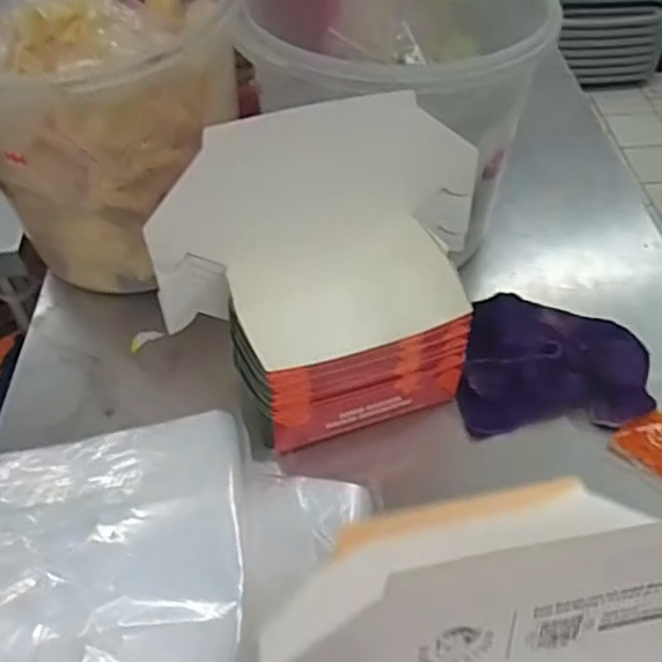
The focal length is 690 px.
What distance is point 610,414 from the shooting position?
62.5 cm

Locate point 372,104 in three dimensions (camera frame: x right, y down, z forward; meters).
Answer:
(0.033, -0.183, 0.560)

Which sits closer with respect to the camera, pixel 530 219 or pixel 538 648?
pixel 538 648

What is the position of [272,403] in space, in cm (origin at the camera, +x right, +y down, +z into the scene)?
(-4.7, 5.8, 55.3)

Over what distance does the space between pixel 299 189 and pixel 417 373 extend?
18.5 cm

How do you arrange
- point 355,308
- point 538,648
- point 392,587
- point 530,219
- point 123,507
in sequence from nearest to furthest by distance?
point 392,587 < point 538,648 < point 123,507 < point 355,308 < point 530,219

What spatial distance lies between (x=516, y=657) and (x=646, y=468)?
293 millimetres

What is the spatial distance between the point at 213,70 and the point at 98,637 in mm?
464

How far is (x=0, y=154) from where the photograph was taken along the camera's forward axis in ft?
1.95

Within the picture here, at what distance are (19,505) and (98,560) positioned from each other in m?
0.08

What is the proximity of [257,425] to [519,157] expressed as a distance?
501 millimetres

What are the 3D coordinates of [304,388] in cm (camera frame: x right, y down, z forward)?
(-2.1, 4.5, 55.0)

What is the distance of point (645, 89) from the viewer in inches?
91.25

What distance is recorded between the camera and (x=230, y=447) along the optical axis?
53.9 cm

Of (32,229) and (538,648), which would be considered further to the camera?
(32,229)

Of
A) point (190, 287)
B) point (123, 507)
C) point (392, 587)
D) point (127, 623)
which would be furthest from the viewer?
point (190, 287)

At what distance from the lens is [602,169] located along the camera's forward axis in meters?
0.86

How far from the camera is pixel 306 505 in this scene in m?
0.53

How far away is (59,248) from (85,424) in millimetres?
194

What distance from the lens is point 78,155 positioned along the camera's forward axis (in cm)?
59.3

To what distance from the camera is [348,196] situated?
60.0 cm

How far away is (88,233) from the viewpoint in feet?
2.21

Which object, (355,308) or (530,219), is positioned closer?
(355,308)
